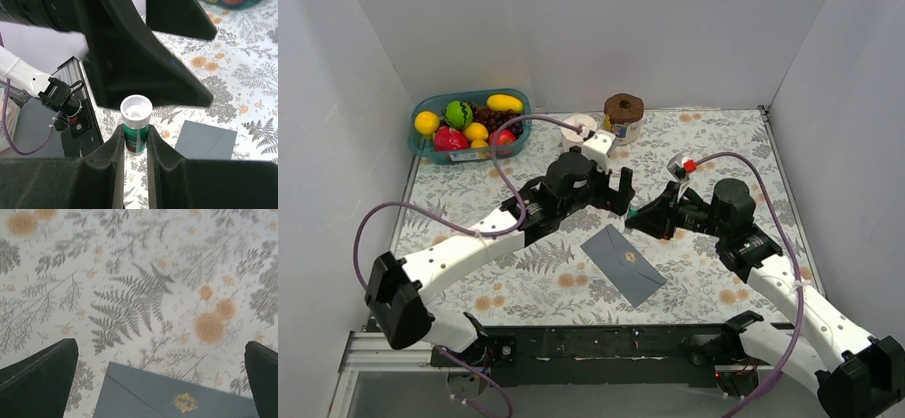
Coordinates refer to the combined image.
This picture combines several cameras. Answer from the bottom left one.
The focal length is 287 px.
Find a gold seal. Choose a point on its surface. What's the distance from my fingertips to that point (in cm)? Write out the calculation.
Where the fingertips would meet: pixel (160, 347), depth ≈ 14.9 cm
Gold seal: pixel (185, 403), depth ≈ 37.8 cm
Forward = object depth - fingertip depth = 37.8 - 14.9 = 22.9 cm
Right of the fingertips ≈ 3.1 cm
Down from the fingertips ≈ 10.1 cm
Straight-line distance = √(forward² + right² + down²) = √(22.9² + 3.1² + 10.1²) = 25.2 cm
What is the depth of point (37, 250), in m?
0.409
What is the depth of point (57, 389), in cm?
12.3
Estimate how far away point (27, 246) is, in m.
0.408
